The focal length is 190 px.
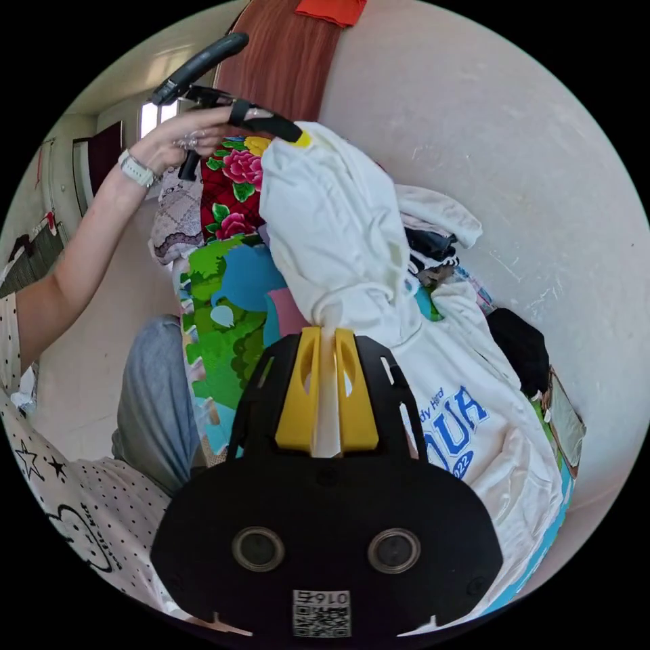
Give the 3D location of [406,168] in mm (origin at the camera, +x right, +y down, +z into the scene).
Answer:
(369, -754, 663)

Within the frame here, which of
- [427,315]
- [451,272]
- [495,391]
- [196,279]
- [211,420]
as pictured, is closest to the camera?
[211,420]

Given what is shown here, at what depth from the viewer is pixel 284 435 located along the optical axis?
61 mm

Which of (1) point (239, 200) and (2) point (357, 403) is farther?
(1) point (239, 200)

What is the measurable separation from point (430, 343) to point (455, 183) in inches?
28.83

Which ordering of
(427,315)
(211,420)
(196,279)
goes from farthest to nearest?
(427,315), (196,279), (211,420)

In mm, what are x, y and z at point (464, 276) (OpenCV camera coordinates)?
(587, -228, 686)

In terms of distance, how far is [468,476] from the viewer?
0.210 m

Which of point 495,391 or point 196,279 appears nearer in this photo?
point 495,391

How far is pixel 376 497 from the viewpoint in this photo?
39 millimetres

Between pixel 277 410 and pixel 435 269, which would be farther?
pixel 435 269

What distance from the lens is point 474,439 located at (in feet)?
0.831

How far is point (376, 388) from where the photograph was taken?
0.252ft

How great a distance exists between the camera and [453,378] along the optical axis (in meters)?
0.322

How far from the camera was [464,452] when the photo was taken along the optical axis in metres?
0.237

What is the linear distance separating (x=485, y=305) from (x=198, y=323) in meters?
0.927

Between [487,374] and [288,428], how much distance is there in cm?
45.5

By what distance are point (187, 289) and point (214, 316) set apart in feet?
0.413

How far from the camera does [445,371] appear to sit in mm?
327

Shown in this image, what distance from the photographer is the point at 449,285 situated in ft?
1.575

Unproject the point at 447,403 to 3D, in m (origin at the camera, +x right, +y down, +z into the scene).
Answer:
(0.216, 0.134, 0.293)

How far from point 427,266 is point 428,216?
0.144m

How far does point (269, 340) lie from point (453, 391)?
0.359m
